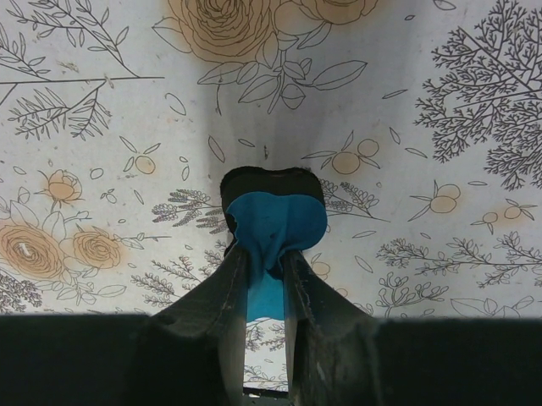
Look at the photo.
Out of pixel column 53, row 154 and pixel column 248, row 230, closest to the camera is pixel column 248, row 230.
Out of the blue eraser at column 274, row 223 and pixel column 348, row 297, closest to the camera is the blue eraser at column 274, row 223.
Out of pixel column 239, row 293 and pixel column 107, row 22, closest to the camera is pixel column 239, row 293.
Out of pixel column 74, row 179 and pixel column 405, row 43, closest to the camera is pixel column 405, row 43.
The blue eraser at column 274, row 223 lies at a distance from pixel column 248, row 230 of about 1.0 cm.
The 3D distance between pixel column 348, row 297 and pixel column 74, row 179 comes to 15.2 cm.
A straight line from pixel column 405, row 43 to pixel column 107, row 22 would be 11.0 cm long.
